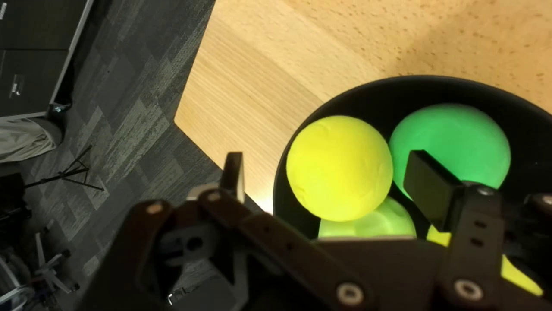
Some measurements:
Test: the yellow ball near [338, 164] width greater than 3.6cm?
yes
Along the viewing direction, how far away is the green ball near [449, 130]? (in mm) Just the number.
154
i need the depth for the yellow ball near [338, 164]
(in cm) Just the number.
16.2
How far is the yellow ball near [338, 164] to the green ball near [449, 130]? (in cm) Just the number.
5.6
